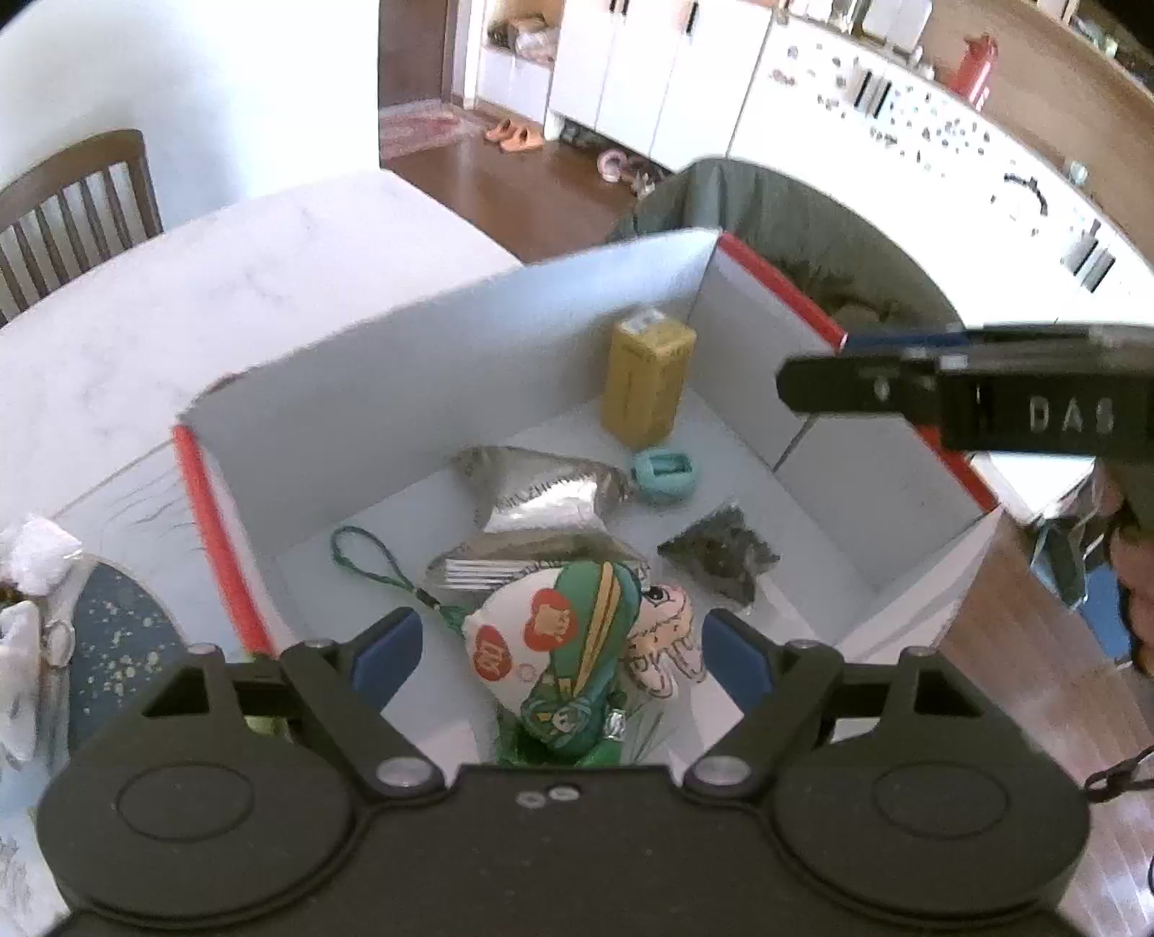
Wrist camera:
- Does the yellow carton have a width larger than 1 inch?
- Yep
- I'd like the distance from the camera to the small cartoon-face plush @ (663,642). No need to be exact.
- About 9 inches
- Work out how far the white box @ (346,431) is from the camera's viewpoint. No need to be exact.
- About 8 inches
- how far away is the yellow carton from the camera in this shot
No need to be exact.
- About 10 inches
